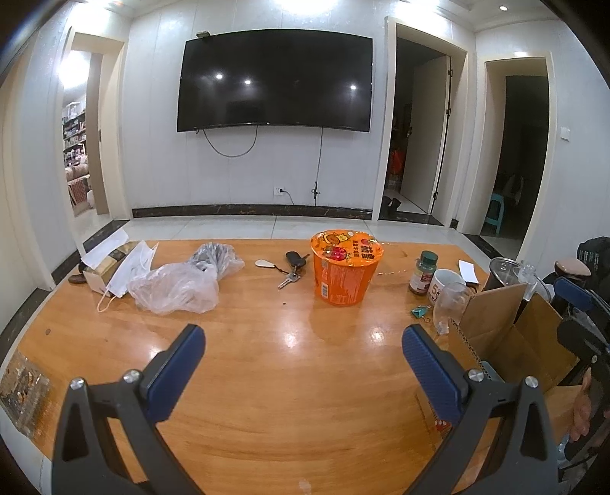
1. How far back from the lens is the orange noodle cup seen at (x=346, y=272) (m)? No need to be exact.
It's about 0.40 m away.
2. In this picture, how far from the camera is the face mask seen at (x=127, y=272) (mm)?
About 437 mm.
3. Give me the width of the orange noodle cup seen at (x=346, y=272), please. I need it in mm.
118 mm, roughly.
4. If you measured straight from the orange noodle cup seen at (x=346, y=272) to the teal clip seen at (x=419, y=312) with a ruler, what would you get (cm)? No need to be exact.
Roughly 18 cm.
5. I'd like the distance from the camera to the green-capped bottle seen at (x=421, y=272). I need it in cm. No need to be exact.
About 45 cm.
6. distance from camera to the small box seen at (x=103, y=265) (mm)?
Looks like 390 mm.
